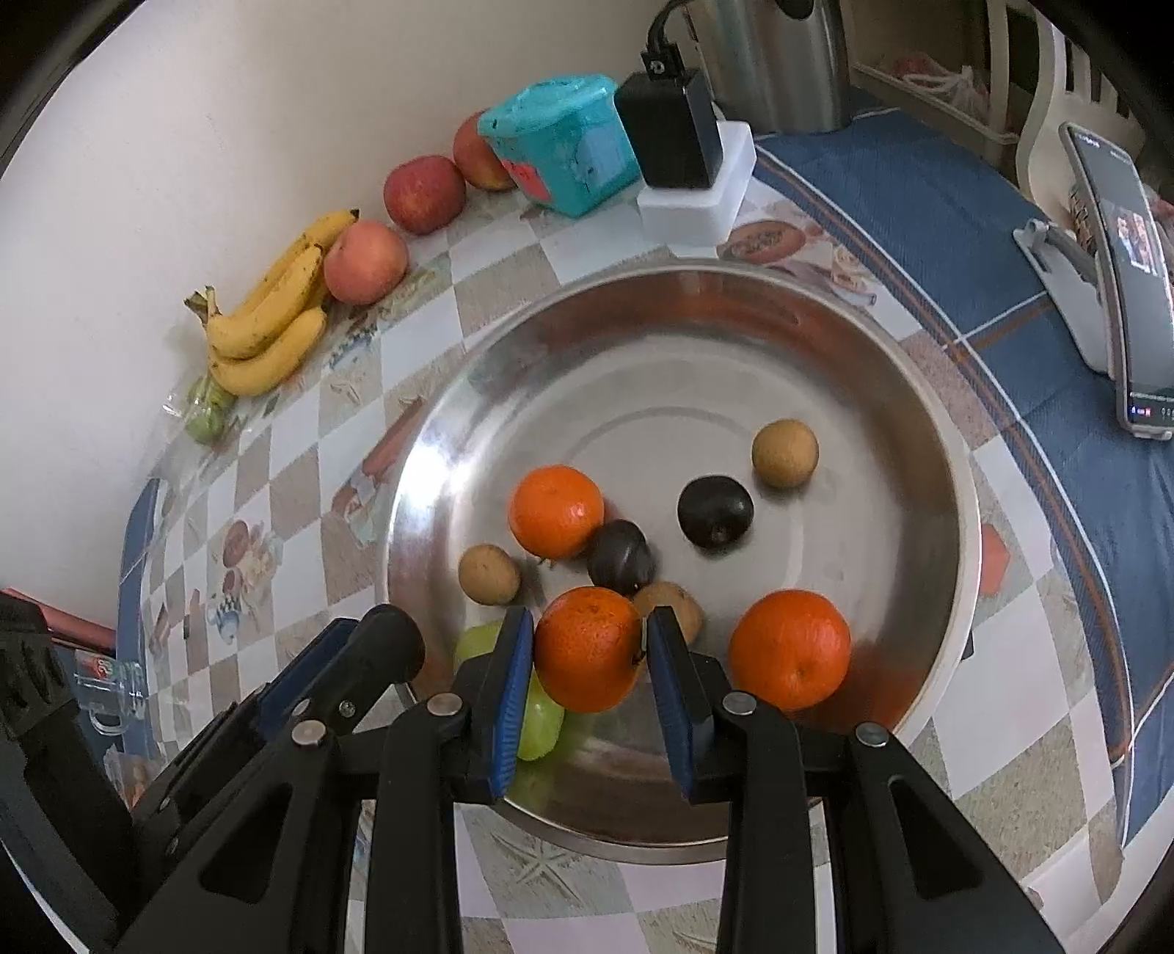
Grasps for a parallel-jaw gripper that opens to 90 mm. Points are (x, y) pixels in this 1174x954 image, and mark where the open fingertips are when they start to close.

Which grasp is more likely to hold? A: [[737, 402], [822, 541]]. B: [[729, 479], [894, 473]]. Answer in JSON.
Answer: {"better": "A", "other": "blocked"}

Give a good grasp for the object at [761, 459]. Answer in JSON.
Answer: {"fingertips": [[725, 456], [841, 474]]}

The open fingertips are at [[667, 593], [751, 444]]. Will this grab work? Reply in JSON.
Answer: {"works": false, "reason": "blocked"}

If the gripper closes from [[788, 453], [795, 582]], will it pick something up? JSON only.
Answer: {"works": false, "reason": "misses"}

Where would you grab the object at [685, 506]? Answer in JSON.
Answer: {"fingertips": [[672, 481], [768, 548]]}

